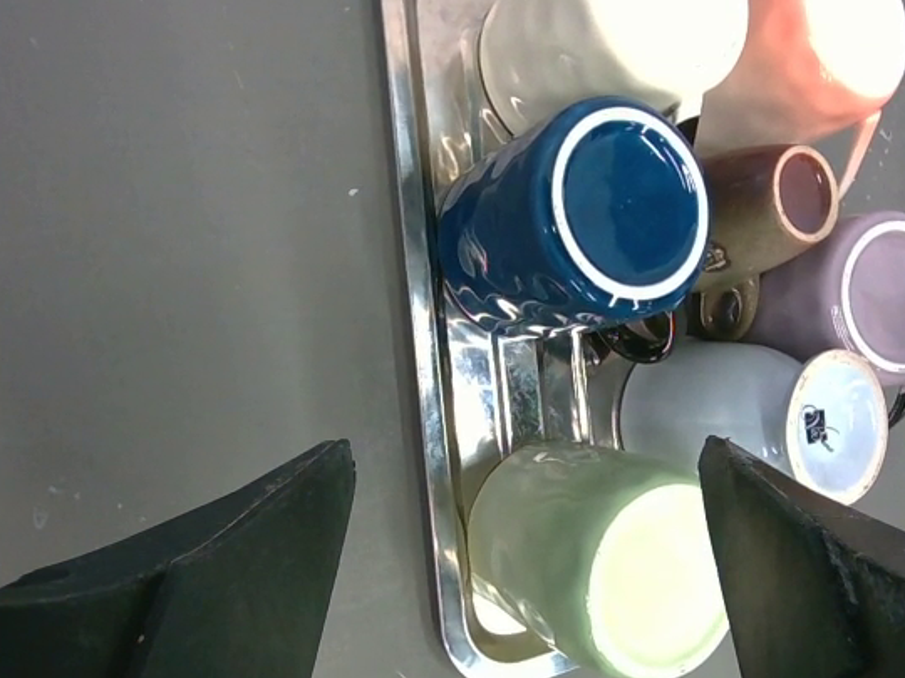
Query: Where is the lilac mug @ [873, 292] relative to the dimpled navy mug @ [575, 228] in the image, left or right?
Result: right
Query: Would a finger opening of 20 cm be too small for the dimpled navy mug @ [575, 228]?
Result: No
